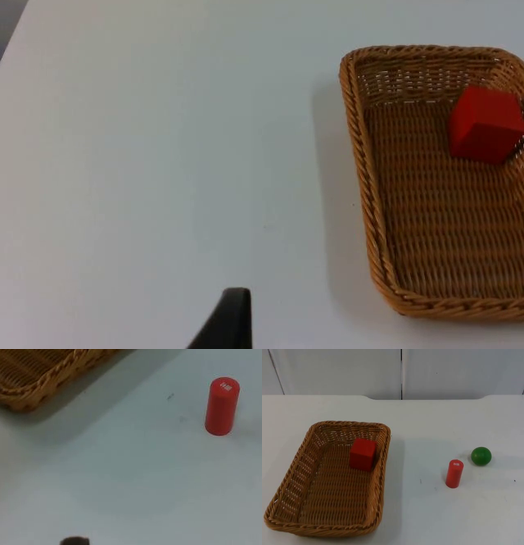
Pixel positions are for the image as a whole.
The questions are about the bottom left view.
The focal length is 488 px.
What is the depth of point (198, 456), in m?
0.501
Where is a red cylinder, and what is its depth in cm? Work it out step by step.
Location: (221, 405)
Endpoints: (216, 434), (227, 376)
Span in pixels = √((227 − 216)² + (434 − 376)²) = 59 px
Actual span ≈ 6.4 cm
Distance from the camera = focal length × actual span ÷ span in pixels = 488 × 6.4 ÷ 59 = 52.9 cm
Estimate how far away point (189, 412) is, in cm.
54.1
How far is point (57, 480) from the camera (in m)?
0.490
